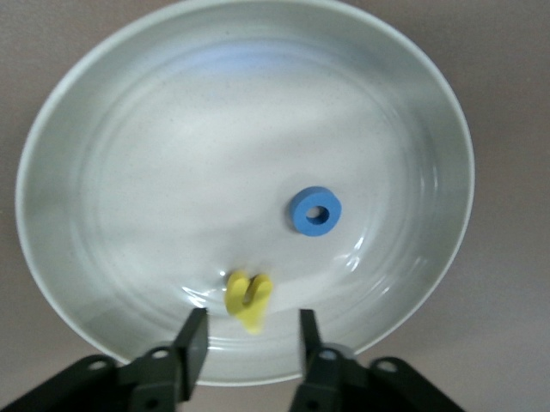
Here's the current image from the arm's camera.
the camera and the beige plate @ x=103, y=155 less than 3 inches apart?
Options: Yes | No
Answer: No
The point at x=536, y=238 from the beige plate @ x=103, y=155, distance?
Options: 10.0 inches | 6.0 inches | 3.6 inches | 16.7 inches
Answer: 10.0 inches
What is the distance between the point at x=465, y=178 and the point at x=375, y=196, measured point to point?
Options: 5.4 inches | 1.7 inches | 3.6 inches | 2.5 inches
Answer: 1.7 inches
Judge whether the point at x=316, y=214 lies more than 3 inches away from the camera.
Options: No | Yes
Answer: Yes
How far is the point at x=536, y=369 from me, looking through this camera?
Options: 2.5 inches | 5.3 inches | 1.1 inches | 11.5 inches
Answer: 11.5 inches
